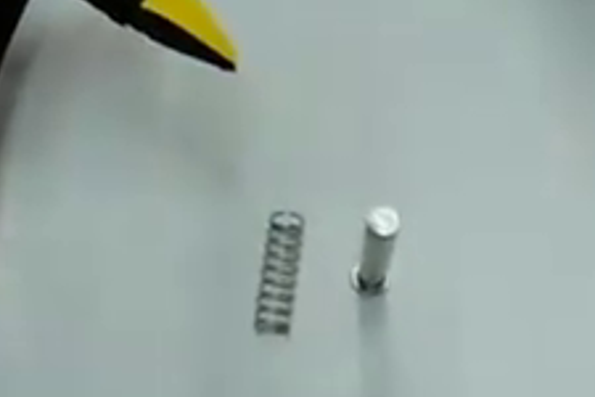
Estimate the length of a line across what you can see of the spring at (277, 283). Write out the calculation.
True span ≈ 5.6 cm
Edges: (270, 335), (288, 211)
Span in the image = sqrt((288 - 270)^2 + (335 - 211)^2) = 125 px
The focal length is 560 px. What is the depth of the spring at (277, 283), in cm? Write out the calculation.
Depth = focal length * true span / span in the image = 560 * 5.6 / 125 = 25.1 cm
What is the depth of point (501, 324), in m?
0.237
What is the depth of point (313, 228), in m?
0.249
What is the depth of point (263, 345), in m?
0.228
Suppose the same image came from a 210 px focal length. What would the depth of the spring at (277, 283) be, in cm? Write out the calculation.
Depth = focal length * true span / span in the image = 210 * 5.6 / 125 = 9.4 cm
